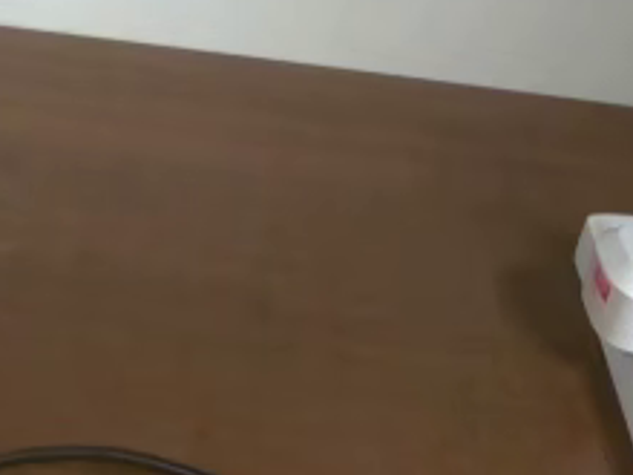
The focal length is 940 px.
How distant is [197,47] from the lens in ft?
2.027

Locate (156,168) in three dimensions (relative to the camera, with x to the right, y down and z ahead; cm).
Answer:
(-8.5, -3.7, 48.7)

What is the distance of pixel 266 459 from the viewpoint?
0.333m

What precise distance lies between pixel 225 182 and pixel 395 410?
0.555 feet

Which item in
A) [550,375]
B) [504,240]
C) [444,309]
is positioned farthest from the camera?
[504,240]

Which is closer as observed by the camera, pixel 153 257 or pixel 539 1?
pixel 153 257

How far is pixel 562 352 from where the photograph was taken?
408mm

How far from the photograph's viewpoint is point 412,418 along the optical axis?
362mm

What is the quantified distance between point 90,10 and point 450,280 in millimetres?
317

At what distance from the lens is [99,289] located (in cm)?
39.6

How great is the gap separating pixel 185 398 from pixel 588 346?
6.88 inches

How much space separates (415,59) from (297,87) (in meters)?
0.084

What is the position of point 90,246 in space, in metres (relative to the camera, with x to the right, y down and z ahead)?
(-0.104, 0.004, 0.422)

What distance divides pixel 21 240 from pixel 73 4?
0.807 feet

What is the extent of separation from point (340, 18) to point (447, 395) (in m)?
0.308

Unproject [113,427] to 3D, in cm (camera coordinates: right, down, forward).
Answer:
(-7.2, 6.7, 33.2)

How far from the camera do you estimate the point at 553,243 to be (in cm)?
48.0

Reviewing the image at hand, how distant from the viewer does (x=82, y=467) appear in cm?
31.6

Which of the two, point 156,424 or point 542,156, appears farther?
point 542,156

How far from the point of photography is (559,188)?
1.740 ft

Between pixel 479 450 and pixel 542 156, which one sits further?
pixel 542 156

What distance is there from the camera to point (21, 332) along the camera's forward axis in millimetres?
366

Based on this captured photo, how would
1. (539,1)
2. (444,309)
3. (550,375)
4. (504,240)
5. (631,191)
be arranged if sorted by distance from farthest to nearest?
1. (539,1)
2. (631,191)
3. (504,240)
4. (444,309)
5. (550,375)
